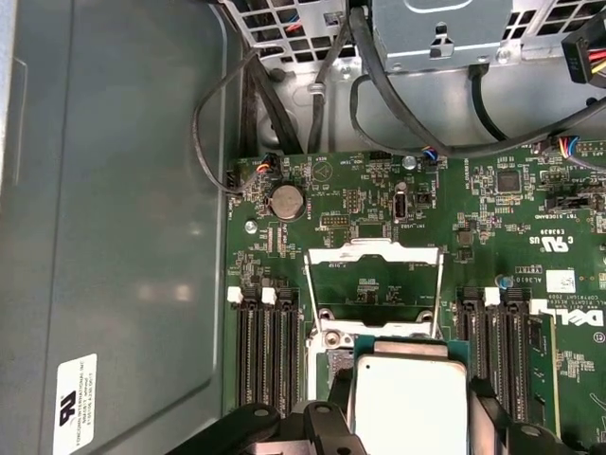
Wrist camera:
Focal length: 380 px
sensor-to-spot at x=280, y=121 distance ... 0.24 m
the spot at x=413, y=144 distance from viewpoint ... 0.22 m
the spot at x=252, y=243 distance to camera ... 0.22 m
